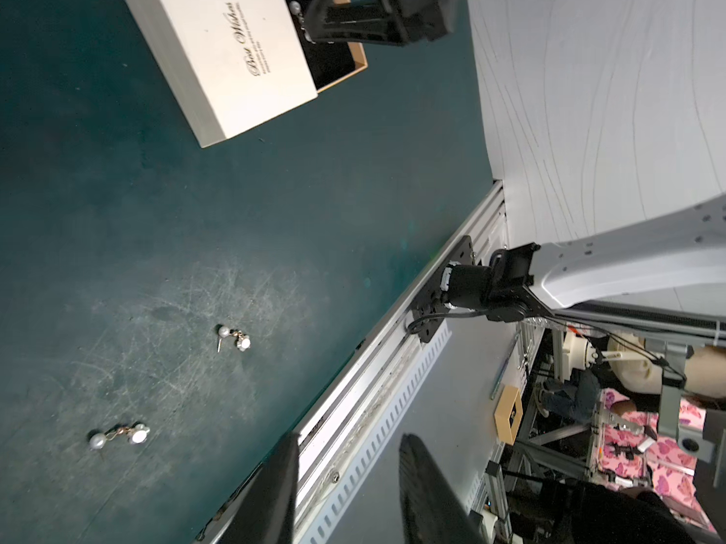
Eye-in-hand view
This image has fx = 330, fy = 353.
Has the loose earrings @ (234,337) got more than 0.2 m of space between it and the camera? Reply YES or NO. YES
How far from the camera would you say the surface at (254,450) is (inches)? 10.8 in
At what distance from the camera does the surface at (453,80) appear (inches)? 19.8 in
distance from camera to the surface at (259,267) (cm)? 26.6 cm
